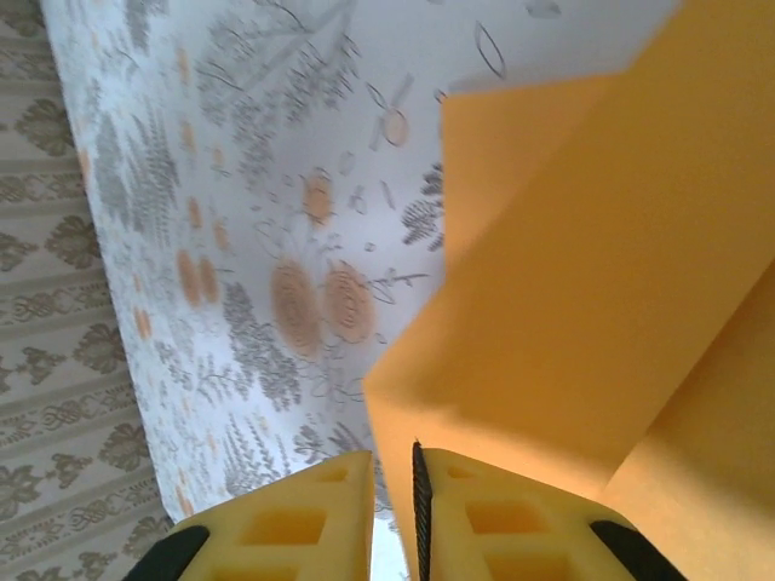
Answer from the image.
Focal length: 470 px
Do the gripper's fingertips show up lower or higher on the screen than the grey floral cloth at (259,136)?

lower

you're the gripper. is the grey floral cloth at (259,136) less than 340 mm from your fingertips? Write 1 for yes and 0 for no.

1

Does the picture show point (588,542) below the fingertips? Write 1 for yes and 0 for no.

1

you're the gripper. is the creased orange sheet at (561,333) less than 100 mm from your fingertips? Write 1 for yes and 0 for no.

1

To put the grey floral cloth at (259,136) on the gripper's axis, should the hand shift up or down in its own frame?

up

